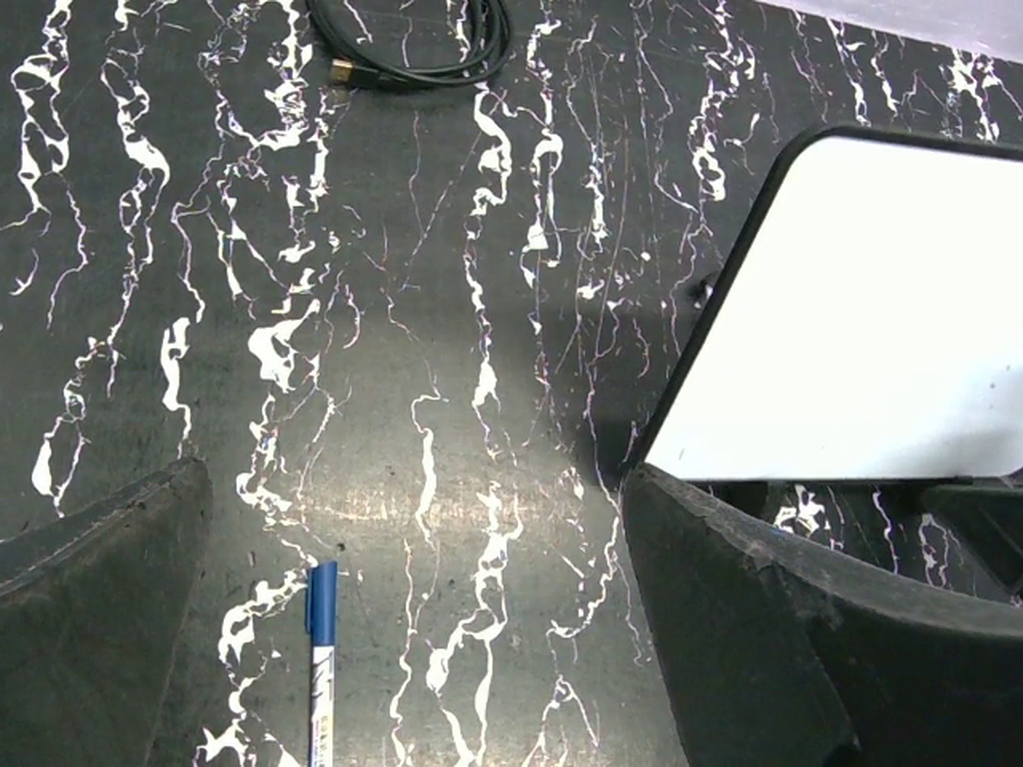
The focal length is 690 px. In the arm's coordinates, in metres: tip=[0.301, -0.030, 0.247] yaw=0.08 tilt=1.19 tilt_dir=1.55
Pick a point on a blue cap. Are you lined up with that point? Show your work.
Blue cap: at (322, 579)
Spot straight below the gripper: (303, 551)
Gap right in the image ≈ 0.009 m
Gap up in the image ≈ -0.014 m
Image right, in the arm's axes = (cos(yaw), sin(yaw)) = (cos(0.08), sin(0.08)) = (0.997, 0.080)
Image up, in the arm's axes = (-sin(yaw), cos(yaw)) = (-0.080, 0.997)
Move = gap right × image right + gap up × image up = 0.009 × (0.997, 0.080) + (-0.014) × (-0.080, 0.997) = (0.010, -0.013) m
New position = tip + move = (0.301, -0.030) + (0.010, -0.013) = (0.311, -0.043) m
Distance to move = √(0.010² + (-0.013)²) = 0.016 m
Lined up (within 0.02 m)? 0.016 < 0.02, so yes
